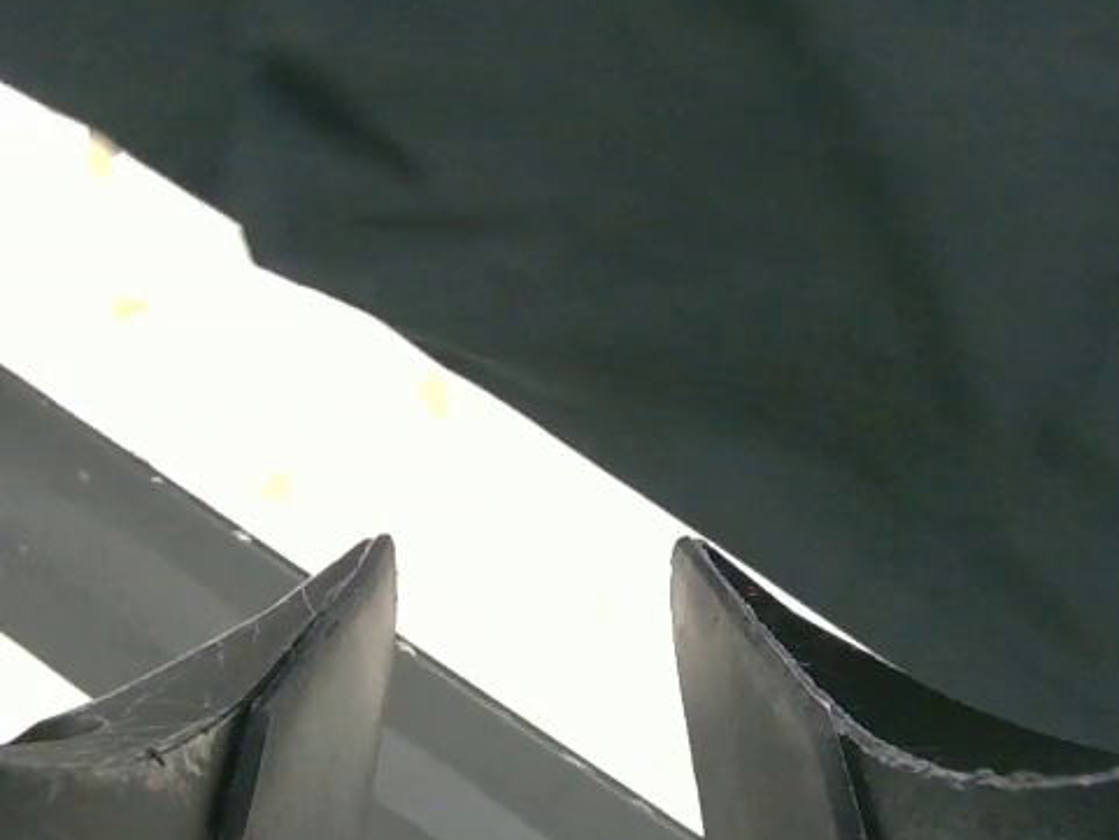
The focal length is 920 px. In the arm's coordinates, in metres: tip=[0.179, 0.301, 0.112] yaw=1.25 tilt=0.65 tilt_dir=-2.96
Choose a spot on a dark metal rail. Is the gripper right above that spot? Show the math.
Dark metal rail: pixel (56, 508)
Going straight down, the gripper lands at: (668, 410)
Offset right in the image ≈ -0.229 m
Offset up in the image ≈ -0.059 m
Image right, in the arm's axes = (cos(yaw), sin(yaw)) = (cos(1.25), sin(1.25)) = (0.315, 0.949)
Image up, in the arm's axes = (-sin(yaw), cos(yaw)) = (-0.949, 0.315)
Move = offset right * image right + offset up * image up = -0.229 * (0.315, 0.949) + (-0.059) * (-0.949, 0.315) = (-0.016, -0.236) m
Target = tip + move = (0.179, 0.301) + (-0.016, -0.236) = (0.163, 0.065) m
Distance to move = sqrt((-0.016)^2 + (-0.236)^2) = 0.237 m
Lined up (within 0.02 m)? 0.237 >= 0.02, so no
